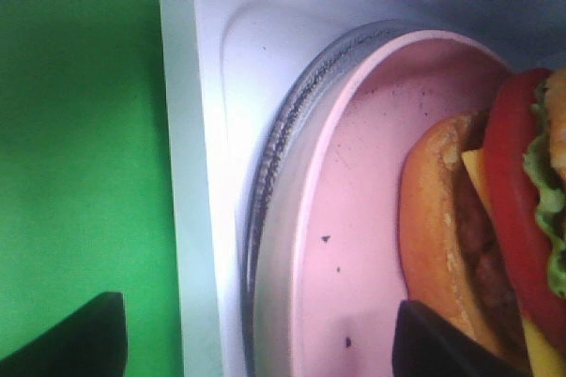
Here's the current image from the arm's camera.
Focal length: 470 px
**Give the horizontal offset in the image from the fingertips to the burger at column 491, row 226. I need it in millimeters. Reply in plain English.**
From here, 69mm right.

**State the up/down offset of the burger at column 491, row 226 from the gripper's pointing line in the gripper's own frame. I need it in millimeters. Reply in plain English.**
Roughly 16mm up.

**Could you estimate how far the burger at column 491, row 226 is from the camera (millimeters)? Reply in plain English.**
Around 144mm.

